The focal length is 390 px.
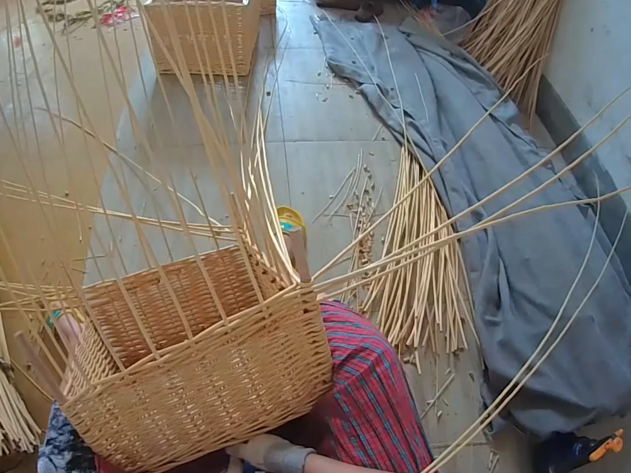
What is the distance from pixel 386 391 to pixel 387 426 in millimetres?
53

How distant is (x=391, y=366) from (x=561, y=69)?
1430 mm

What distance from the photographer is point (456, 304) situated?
998mm

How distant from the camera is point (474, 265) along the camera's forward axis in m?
1.057

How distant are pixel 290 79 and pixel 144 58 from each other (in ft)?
2.092

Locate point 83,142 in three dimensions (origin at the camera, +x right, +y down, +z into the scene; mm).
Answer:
(-815, -329, 1164)

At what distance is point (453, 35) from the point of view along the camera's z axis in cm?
157.1

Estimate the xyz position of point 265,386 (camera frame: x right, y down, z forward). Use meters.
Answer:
(-0.073, 0.231, 0.562)

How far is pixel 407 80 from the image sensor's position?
1412 mm

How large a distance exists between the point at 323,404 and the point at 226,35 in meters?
1.180

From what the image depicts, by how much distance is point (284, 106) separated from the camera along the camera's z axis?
134.4cm

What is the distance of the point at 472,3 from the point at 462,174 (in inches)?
45.22

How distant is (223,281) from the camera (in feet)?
2.893

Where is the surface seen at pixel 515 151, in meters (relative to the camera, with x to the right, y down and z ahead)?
(0.714, -0.296, 1.227)

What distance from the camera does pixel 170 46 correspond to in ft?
4.393

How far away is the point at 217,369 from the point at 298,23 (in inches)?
64.07

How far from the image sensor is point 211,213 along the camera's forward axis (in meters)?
1.045

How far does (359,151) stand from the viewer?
49.43 inches
